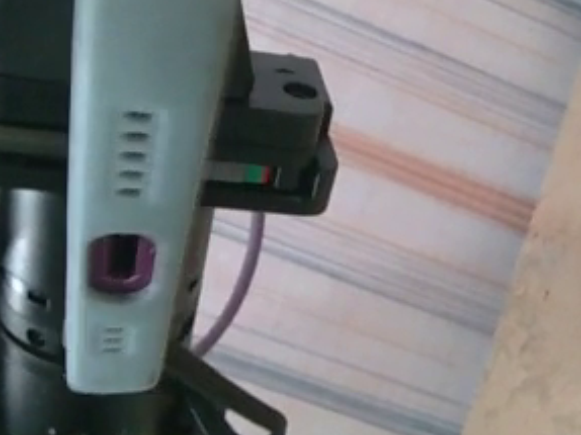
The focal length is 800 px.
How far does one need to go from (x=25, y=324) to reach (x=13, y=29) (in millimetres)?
83

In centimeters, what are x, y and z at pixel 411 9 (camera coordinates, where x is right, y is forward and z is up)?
(11.8, 76.6, 20.2)

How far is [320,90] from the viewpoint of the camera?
182mm

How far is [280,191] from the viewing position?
0.590ft

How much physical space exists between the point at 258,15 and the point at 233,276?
244 millimetres

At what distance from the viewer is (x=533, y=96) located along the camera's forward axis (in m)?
0.775

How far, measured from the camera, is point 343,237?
0.747 meters

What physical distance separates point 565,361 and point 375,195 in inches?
10.33

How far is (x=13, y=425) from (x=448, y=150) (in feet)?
1.963

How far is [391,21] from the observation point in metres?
0.763

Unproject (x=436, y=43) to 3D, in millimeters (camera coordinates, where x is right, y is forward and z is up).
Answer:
(142, 767, 169)

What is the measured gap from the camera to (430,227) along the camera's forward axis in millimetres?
756

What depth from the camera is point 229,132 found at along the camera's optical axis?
0.553 ft

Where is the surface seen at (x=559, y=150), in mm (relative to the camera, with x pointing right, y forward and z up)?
(241, 698, 60)

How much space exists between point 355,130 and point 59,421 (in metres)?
0.565

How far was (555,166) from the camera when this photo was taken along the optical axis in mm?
690

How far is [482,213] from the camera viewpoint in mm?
763

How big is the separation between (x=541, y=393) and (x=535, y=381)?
0.059 ft
